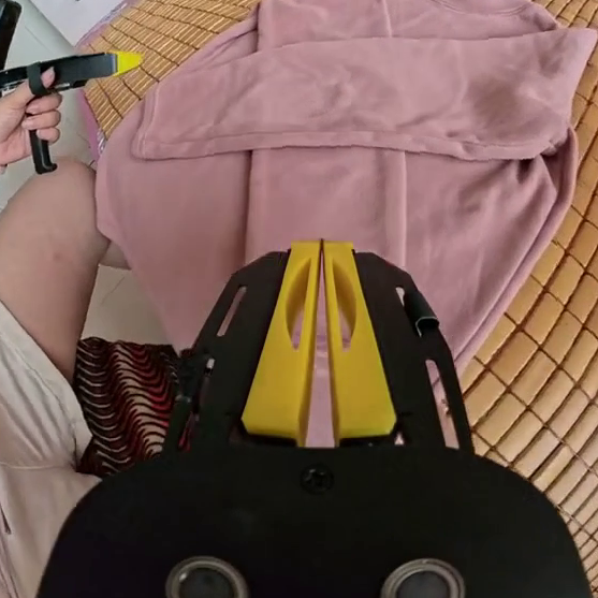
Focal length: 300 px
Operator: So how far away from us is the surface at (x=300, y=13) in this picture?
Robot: 26.9 centimeters
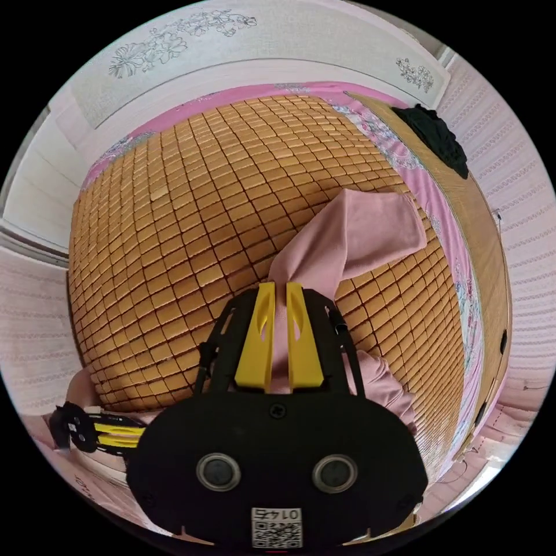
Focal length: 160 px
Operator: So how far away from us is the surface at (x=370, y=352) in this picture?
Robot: 20.2 centimeters
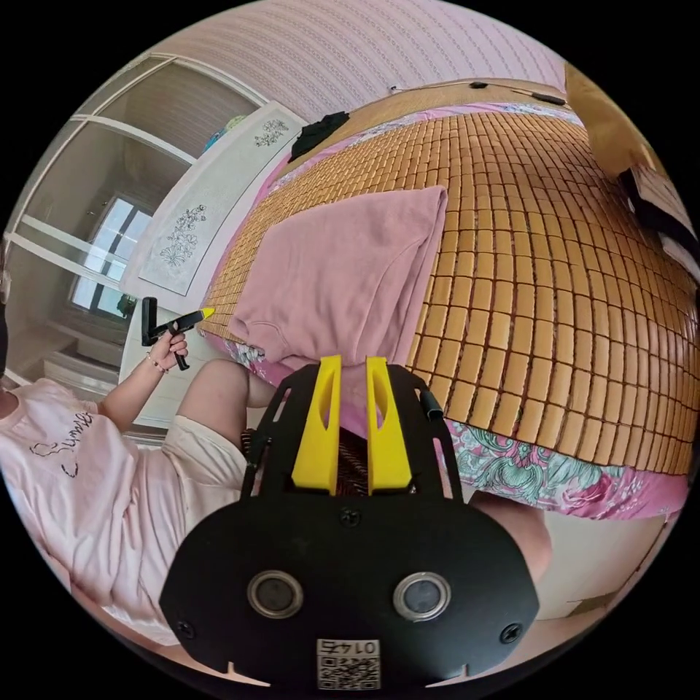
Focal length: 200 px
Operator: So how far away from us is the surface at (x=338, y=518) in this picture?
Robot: 4.4 centimeters
